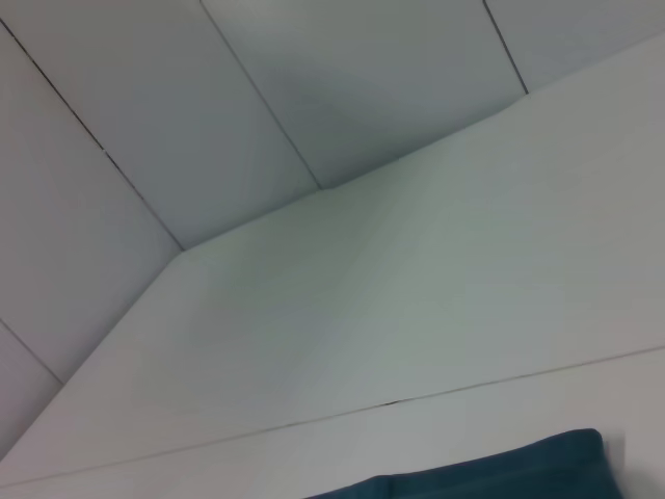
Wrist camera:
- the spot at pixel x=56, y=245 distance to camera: 1106 millimeters
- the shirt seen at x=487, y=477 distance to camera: 399 millimeters
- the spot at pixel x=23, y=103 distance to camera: 1099 millimeters
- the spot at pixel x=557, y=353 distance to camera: 461 millimeters
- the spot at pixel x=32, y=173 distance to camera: 1094 millimeters
